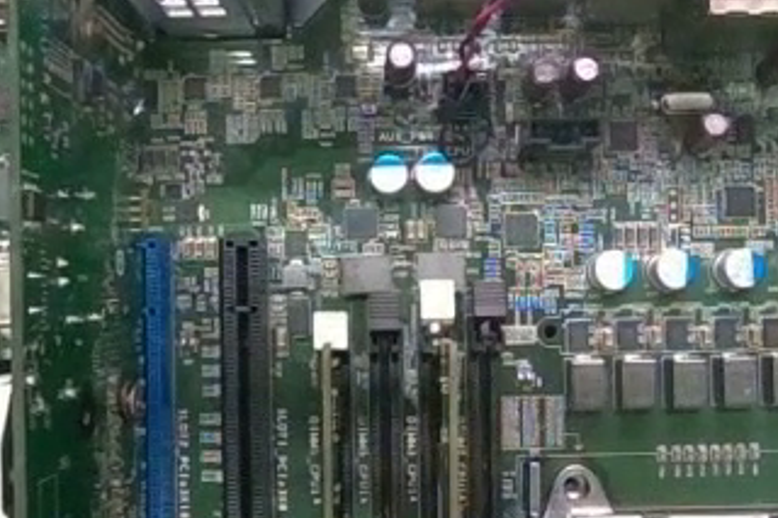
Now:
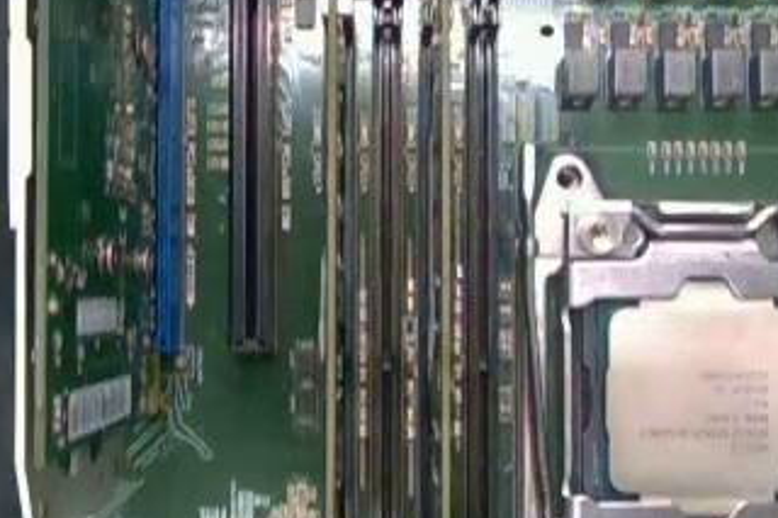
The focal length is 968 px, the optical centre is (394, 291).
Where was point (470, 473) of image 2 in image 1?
out of view
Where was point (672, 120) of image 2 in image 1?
[683, 421]
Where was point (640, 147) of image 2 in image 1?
[650, 451]
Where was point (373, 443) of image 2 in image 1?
out of view
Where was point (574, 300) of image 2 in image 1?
out of view
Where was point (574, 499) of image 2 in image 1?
out of view
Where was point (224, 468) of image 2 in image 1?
out of view
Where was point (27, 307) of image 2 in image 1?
out of view
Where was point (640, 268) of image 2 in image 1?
out of view
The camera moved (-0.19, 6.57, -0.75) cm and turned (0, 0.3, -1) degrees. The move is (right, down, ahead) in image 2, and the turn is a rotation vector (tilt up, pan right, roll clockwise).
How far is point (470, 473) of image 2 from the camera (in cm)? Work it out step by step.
Match in image 1: out of view, so can't triangulate
Estimated depth ≈ 20.6 cm
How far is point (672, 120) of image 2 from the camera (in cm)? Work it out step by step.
Match in image 1: (683, 421)
Lens distortion: small
With the camera's turn undone = (683, 421) rotated by (0, -0.3, 1) degrees = (675, 426)
Shift in y = 426 - 120 = 306 px
Pixels from centre = 426 - 291 = 135 px
Depth = (focal length × move down - pixels from centre × move ahead) / shift = (968 × 6.57 - 135 × (-0.75)) / 306 = (6359.76 - (-101.25)) / 306 = 6461.01 / 306 = 21.1 cm
